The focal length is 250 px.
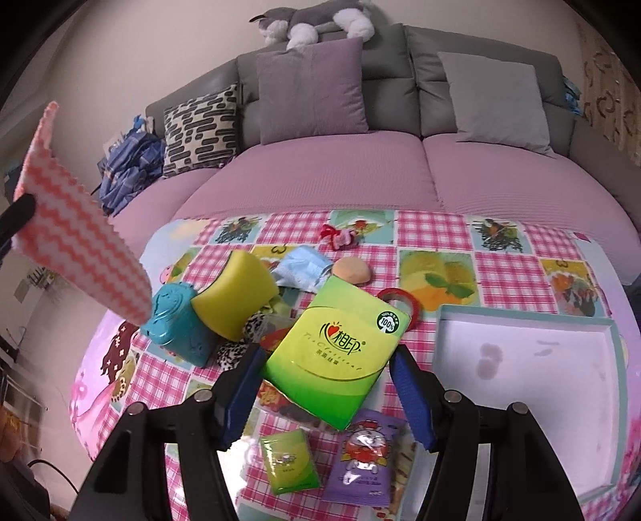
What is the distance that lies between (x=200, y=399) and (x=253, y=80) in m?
1.28

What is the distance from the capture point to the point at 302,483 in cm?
16.8

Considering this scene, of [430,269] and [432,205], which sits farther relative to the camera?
[432,205]

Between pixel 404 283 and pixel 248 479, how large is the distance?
30.7cm

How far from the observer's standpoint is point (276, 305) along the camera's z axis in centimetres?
30.2

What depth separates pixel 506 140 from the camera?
0.54 meters

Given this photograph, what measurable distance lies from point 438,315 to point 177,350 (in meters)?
0.30

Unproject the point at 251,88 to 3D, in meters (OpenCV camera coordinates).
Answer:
(-0.348, -0.917, 0.855)

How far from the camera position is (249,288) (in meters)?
0.28

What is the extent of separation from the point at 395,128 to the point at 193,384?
0.97 m

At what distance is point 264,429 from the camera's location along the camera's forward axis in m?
0.23

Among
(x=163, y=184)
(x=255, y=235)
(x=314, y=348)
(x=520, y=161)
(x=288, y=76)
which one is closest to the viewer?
(x=314, y=348)

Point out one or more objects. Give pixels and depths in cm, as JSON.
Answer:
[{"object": "green tissue pack", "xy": [337, 357], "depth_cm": 10.3}, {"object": "checked cloth", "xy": [433, 229], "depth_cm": 36.9}]

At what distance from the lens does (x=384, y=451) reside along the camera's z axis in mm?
179

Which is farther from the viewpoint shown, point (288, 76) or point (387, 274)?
point (288, 76)

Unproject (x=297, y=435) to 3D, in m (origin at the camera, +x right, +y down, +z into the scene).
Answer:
(-0.026, 0.145, 0.201)

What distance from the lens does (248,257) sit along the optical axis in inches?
10.82

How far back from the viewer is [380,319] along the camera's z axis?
0.11 metres
